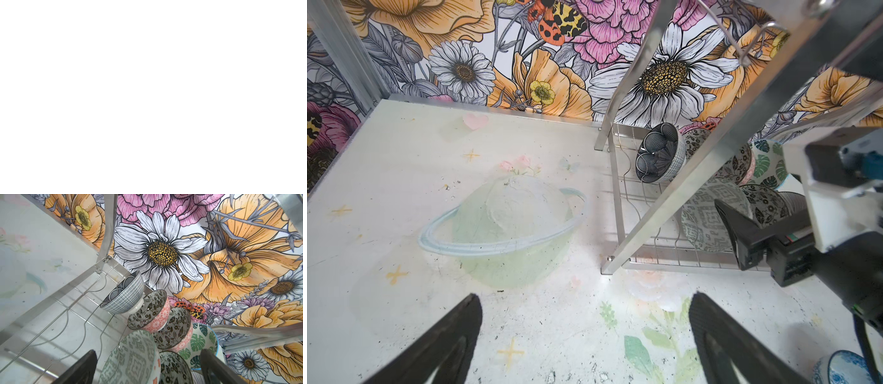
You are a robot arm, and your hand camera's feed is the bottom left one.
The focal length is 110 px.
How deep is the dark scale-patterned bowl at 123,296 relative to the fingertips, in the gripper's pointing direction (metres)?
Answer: Around 0.11m to go.
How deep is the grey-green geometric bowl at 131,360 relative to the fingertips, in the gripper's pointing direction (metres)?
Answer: Around 0.08m to go.
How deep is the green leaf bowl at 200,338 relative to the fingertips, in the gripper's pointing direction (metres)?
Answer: Around 0.16m to go.
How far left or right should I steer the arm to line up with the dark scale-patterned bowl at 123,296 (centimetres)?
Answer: From here, 4cm to the left.
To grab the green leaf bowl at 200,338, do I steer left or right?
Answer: I'd say right.
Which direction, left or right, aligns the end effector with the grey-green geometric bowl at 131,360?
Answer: Left for the grey-green geometric bowl at 131,360.
